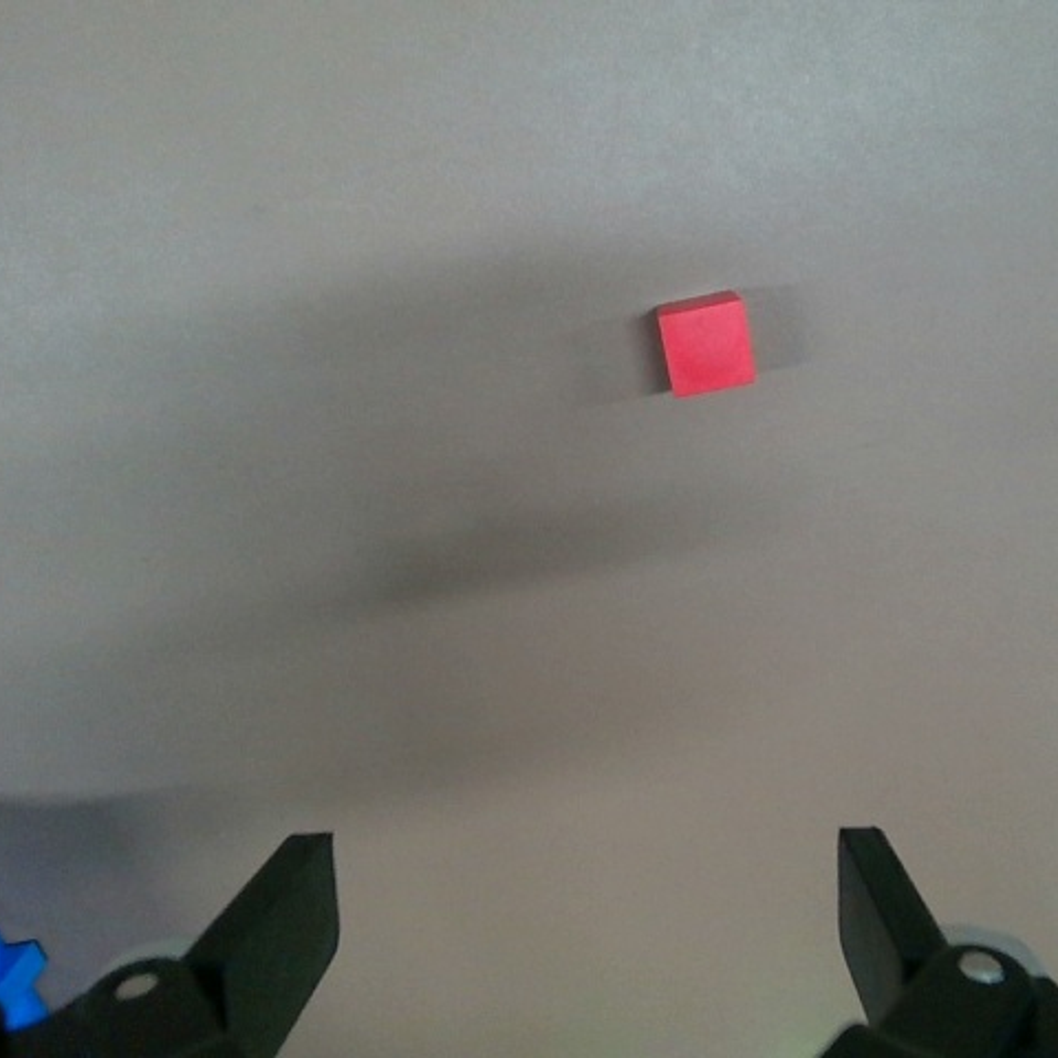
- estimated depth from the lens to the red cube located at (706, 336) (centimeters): 36
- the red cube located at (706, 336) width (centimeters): 4
